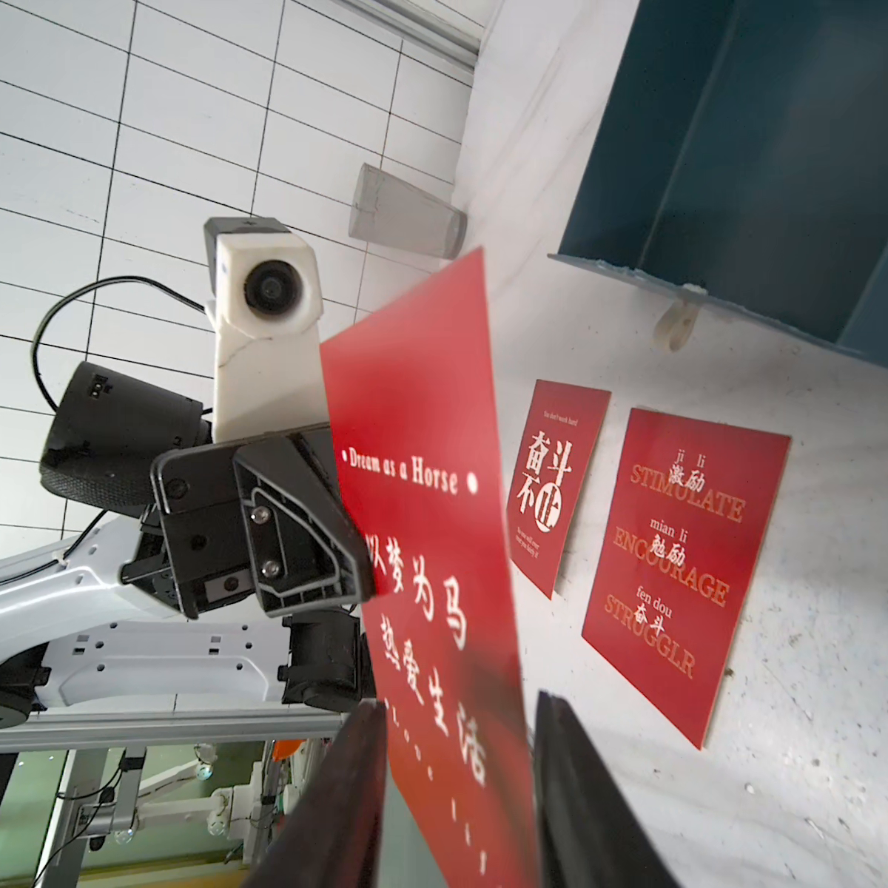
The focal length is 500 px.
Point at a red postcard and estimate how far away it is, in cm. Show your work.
Position in the image: (699, 473)
Edge pixels: (641, 692), (712, 423)
Size in pixels = sqrt((712 - 641)^2 + (692 - 423)^2) = 278 px
Actual size ≈ 14.0 cm
Distance from the camera = focal length * actual size / size in pixels = 500 * 14.0 / 278 = 25.2 cm
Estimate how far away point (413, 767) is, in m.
0.155
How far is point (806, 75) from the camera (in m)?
0.237
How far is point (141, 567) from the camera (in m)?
0.318
